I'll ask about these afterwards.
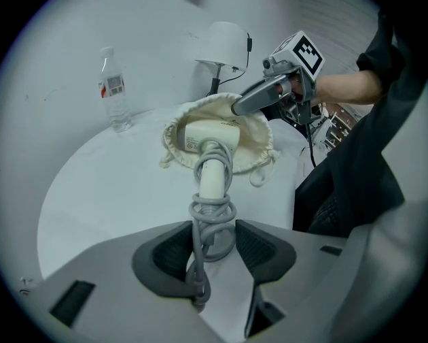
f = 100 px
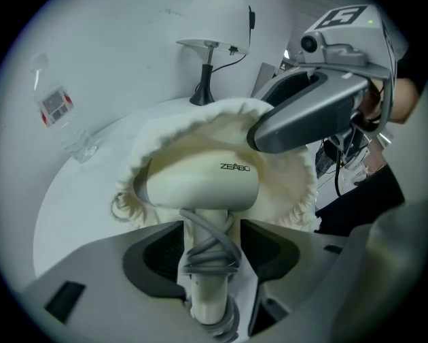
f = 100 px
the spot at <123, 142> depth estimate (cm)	17.5
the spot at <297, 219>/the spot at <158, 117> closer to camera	spot at <297, 219>
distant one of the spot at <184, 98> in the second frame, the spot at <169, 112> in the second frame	spot at <184, 98> in the second frame
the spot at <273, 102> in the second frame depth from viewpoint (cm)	8.3
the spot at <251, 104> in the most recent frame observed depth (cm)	5.5
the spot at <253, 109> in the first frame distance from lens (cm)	14.6
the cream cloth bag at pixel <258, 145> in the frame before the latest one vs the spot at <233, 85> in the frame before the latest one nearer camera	cream cloth bag at pixel <258, 145> in the frame before the latest one
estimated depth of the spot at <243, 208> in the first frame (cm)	15.7
